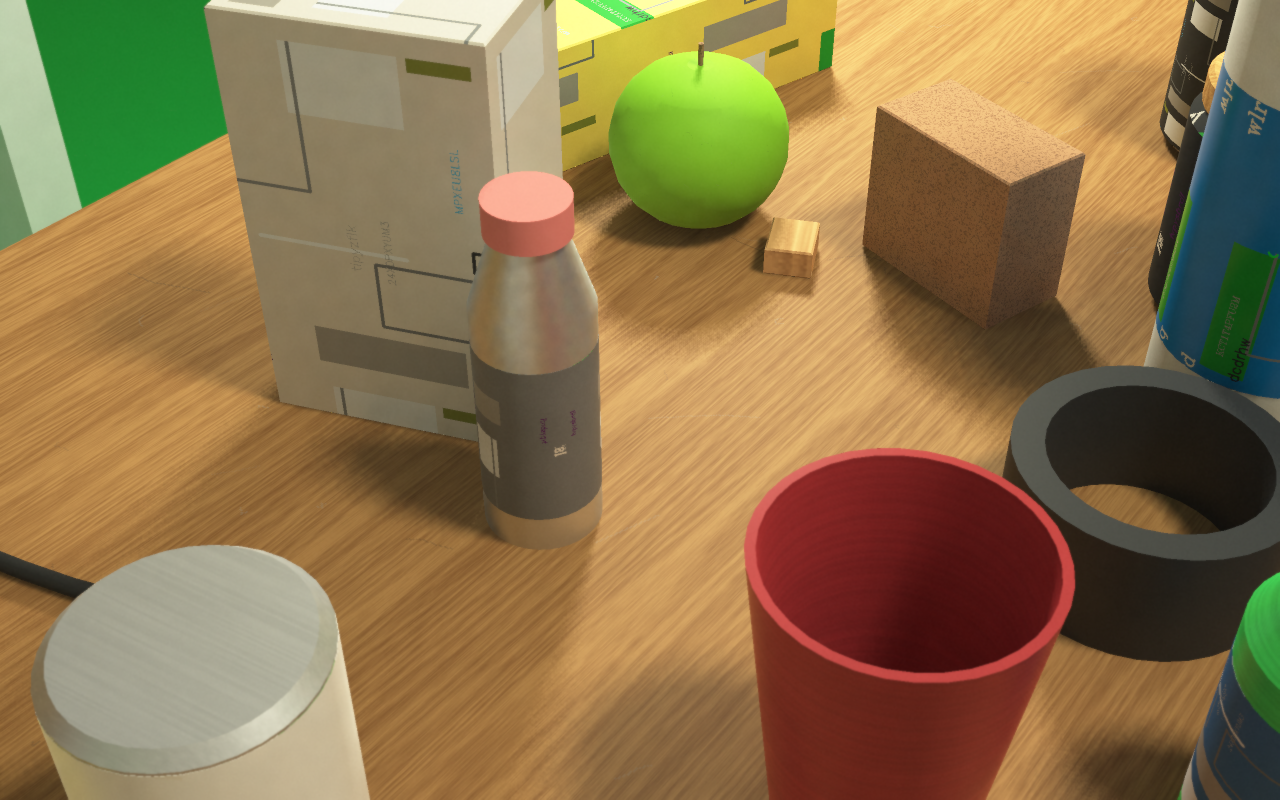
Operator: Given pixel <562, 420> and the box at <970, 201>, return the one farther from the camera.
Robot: the box at <970, 201>
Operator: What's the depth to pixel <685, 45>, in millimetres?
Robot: 767 mm
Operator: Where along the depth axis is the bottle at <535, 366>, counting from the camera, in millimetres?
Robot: 506 mm
